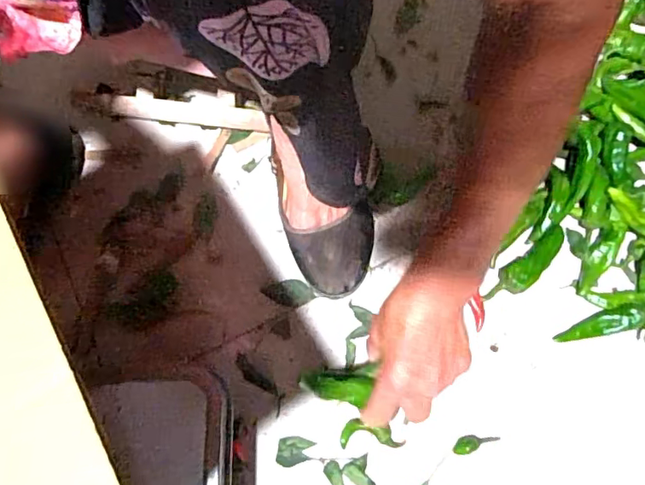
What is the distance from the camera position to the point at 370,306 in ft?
1.769

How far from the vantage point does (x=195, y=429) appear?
1.364ft

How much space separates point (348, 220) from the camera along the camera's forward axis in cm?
53.8

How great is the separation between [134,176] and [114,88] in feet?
0.358

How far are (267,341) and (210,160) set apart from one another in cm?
21.6

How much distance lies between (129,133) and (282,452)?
395mm

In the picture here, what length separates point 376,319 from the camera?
0.436m

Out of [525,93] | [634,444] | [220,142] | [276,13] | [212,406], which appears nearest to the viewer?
[276,13]

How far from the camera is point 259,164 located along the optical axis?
23.76 inches

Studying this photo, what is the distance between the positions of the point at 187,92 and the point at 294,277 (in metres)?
0.268

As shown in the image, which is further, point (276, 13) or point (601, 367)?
point (601, 367)

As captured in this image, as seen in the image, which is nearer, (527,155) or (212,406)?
(527,155)

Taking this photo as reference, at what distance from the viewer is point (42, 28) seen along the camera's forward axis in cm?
41.1

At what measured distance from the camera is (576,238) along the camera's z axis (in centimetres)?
56.5

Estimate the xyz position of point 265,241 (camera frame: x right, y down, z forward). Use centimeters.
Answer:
(-6.1, -0.1, 56.7)

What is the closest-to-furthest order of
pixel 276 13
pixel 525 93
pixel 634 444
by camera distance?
pixel 276 13
pixel 525 93
pixel 634 444

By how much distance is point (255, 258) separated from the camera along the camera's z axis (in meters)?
0.559

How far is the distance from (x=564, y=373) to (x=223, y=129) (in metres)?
0.449

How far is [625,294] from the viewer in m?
0.532

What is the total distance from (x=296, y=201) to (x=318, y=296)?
0.100 m

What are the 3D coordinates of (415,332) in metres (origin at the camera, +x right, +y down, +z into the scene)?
(0.071, 0.069, 0.405)

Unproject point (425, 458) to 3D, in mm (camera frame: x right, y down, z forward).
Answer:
(96, 201, 493)
